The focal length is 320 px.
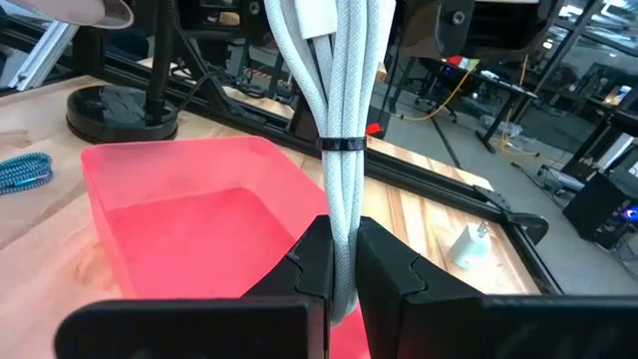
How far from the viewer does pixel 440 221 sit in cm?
48.7

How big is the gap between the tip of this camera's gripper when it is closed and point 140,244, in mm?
242

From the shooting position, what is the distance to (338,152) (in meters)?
0.088

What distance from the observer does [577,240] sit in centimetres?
256.5

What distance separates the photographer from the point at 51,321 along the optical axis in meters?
0.211

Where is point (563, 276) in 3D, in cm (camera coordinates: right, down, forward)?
(157.3, 62.4, 204.6)

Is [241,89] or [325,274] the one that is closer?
[325,274]

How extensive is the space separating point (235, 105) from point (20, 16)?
0.412 m

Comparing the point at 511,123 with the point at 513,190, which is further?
the point at 511,123

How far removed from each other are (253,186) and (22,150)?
0.782 ft

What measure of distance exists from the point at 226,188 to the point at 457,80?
13.689 ft

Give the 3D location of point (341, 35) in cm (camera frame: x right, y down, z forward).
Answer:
(0.6, -3.6, 8.1)

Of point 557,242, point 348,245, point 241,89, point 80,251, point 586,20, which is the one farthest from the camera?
point 586,20

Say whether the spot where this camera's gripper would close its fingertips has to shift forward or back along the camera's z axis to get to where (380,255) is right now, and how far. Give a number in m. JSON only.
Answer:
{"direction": "back", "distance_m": 0.032}

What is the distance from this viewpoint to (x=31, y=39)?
514 mm

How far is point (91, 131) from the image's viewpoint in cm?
37.1

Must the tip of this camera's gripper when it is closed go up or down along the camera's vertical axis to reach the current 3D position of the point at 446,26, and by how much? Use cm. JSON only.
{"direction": "up", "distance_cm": 8.7}

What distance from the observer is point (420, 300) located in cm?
5.8

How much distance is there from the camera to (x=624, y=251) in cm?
261.5

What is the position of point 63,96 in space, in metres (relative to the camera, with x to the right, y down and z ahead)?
(-0.345, -0.112, 0.439)

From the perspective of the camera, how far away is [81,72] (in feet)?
1.665

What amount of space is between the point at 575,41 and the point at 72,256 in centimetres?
497.2

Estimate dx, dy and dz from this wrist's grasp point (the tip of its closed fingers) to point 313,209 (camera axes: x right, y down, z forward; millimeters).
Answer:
(-13, 13, 222)

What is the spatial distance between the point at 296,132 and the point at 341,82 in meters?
0.445

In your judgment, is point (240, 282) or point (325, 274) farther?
point (240, 282)

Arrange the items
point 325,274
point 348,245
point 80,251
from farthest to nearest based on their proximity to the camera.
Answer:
point 80,251 → point 348,245 → point 325,274

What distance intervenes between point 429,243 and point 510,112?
13.965 feet
